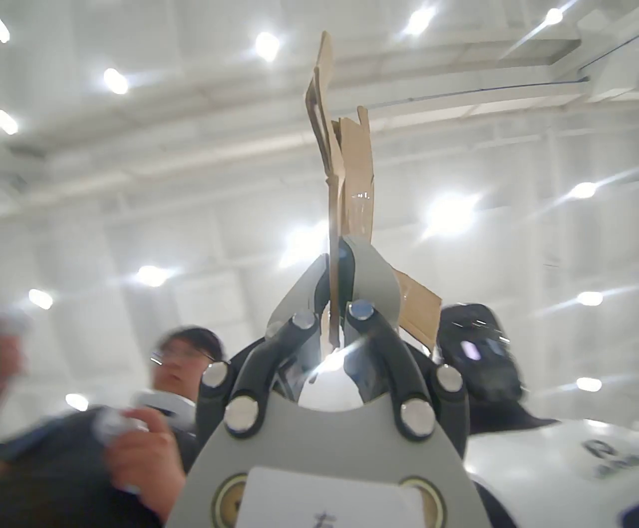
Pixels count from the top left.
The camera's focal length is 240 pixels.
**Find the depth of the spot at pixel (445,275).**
around 13.9ft

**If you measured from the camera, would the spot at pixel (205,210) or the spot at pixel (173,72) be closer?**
the spot at pixel (173,72)

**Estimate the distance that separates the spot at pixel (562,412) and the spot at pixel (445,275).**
around 11.6ft

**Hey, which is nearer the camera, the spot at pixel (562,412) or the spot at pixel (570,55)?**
the spot at pixel (570,55)

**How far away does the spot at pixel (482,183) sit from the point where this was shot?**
around 13.0ft

